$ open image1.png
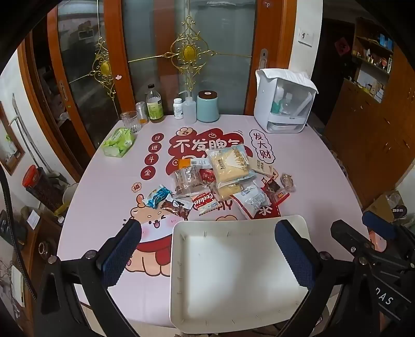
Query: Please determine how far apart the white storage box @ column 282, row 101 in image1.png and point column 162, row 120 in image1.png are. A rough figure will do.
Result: 0.57 m
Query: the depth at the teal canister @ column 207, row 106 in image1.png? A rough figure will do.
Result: 0.66 m
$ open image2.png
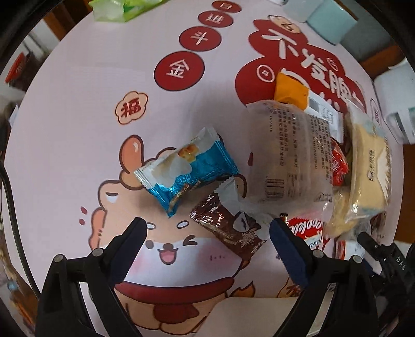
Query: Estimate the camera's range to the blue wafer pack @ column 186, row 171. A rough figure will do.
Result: 0.12 m
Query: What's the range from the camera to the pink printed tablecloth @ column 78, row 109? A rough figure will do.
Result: 0.13 m
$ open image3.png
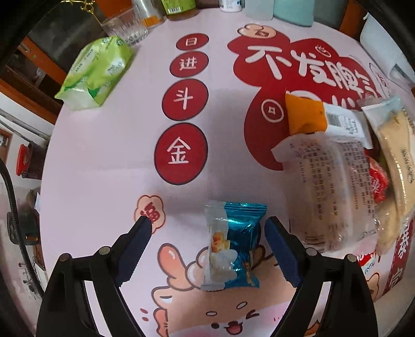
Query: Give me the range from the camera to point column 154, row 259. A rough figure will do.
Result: 0.13 m
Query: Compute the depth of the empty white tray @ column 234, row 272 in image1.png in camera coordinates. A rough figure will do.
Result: 0.33 m
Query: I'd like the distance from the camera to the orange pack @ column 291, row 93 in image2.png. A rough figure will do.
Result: 0.15 m
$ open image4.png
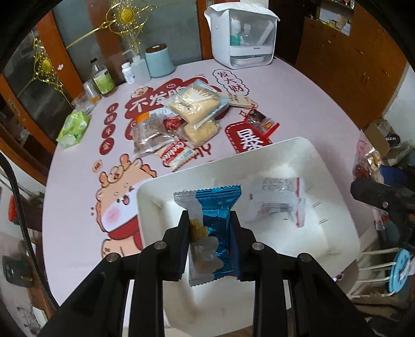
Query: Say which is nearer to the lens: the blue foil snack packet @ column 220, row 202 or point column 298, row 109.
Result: The blue foil snack packet @ column 220, row 202
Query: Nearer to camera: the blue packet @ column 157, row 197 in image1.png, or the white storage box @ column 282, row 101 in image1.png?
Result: The blue packet
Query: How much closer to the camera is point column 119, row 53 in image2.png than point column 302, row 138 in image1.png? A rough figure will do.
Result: 0.54 m
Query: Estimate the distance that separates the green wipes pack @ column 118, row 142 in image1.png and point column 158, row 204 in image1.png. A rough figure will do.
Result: 0.33 m
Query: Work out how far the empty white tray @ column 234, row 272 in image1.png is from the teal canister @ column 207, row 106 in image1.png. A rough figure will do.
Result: 0.63 m
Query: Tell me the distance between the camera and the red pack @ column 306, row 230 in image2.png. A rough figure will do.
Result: 0.14 m
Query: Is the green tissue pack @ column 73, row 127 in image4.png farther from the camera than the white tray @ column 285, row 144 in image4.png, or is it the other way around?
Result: The green tissue pack
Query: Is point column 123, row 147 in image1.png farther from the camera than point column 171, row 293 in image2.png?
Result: Yes
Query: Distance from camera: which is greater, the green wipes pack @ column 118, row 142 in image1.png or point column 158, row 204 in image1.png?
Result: The green wipes pack @ column 118, row 142 in image1.png
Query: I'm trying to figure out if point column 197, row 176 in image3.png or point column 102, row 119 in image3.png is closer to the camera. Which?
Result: Point column 197, row 176 in image3.png
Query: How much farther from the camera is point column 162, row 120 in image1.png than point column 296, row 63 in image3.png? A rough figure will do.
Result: 0.58 m
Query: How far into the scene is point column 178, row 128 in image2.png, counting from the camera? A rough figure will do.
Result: 0.14 m
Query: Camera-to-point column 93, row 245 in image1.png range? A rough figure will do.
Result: 0.34 m
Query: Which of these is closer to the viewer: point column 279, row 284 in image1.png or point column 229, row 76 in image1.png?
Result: Point column 279, row 284 in image1.png
